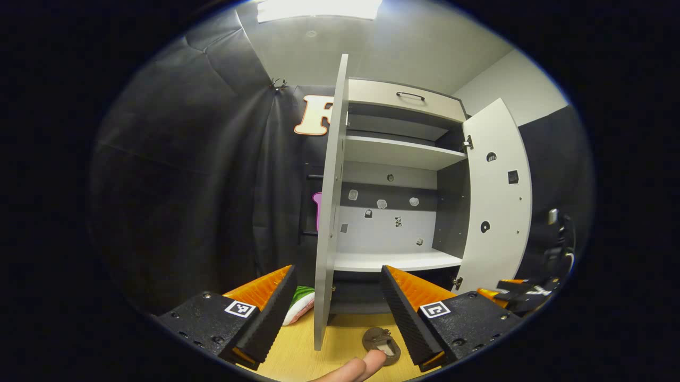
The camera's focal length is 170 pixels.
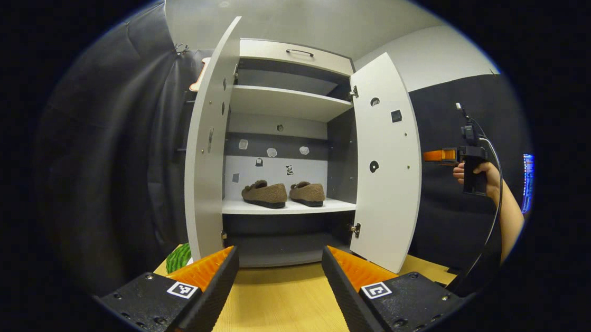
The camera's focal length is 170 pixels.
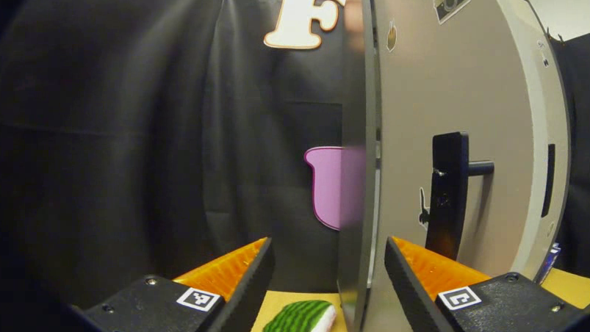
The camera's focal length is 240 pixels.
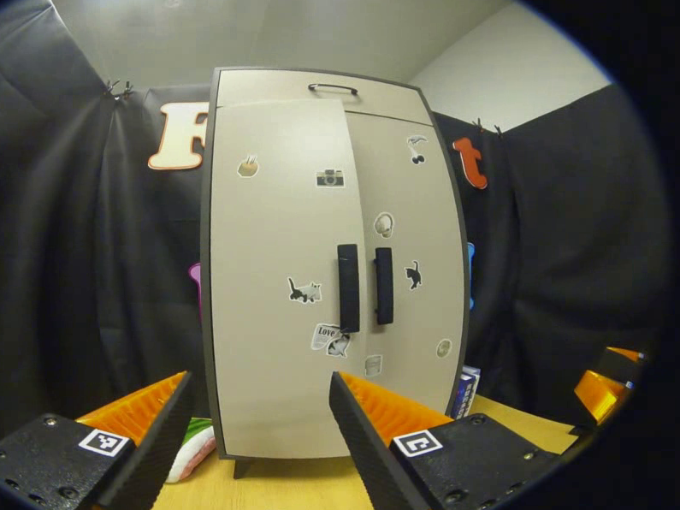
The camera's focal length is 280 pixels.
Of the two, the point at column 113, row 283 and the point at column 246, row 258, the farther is the point at column 113, row 283.
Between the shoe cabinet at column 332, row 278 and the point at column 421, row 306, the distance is 21.4 cm.
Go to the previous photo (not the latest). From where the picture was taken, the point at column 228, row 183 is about 66.0 cm away.
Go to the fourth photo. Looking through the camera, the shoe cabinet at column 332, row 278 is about 38.7 cm away.
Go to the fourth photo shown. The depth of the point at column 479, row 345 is 96.2 cm.
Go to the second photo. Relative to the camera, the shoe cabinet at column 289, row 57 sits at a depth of 53.8 cm.
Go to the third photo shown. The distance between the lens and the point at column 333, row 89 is 64.7 cm.
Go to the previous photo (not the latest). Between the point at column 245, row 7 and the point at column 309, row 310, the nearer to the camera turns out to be the point at column 309, row 310.
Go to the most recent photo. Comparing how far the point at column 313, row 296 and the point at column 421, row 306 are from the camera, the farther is the point at column 421, row 306.
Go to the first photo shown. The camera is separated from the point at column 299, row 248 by 81.8 cm.
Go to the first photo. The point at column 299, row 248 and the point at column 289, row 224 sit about 15.7 cm from each other.
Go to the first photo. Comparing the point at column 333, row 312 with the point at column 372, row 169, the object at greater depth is the point at column 372, row 169.
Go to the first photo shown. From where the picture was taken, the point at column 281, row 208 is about 82.3 cm away.
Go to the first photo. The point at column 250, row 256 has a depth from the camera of 68.7 cm.
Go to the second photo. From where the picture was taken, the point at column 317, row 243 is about 65.7 cm away.
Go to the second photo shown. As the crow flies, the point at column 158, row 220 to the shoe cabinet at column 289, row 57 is 103.0 cm.
